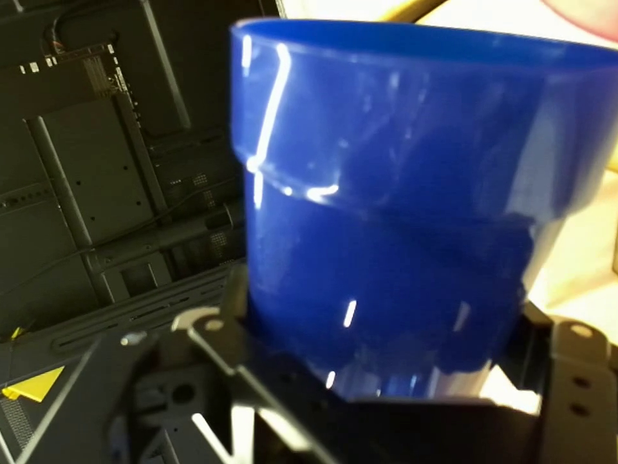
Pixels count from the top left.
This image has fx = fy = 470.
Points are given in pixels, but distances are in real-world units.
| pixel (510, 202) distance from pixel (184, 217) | 98.0 centimeters |
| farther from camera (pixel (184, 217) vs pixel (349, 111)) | pixel (184, 217) |
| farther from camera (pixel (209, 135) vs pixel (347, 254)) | pixel (209, 135) |
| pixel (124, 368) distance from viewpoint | 9.5 centimeters |
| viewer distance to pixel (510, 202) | 8.8 centimeters |
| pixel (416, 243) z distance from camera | 9.4 centimeters |
